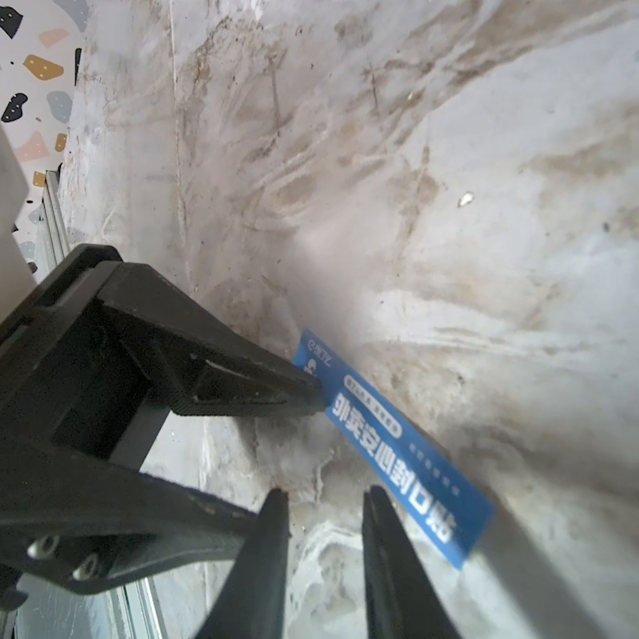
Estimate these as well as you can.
### Which way is the blue label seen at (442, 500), left or right of the gripper jaws?
Options: left | right
right

### What is the depth gap between the gripper fingertips and the blue label, along the approach direction only? (Unit: centimeters)
0.5cm

